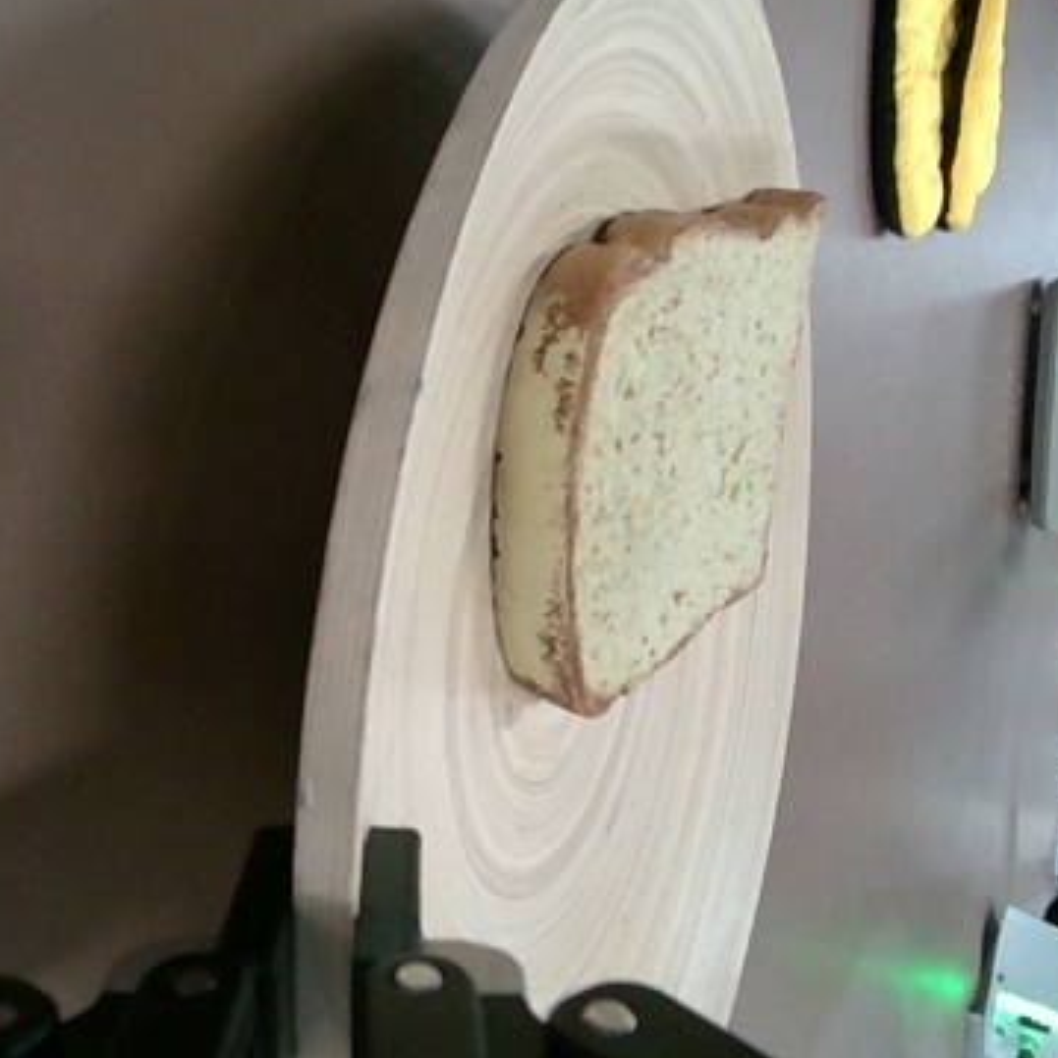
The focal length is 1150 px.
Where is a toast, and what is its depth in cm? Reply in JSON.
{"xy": [661, 452], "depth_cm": 24.3}
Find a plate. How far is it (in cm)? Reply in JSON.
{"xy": [661, 794], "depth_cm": 31.5}
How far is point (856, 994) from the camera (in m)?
0.675
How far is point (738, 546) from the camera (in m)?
0.295
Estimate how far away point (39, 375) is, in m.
0.179
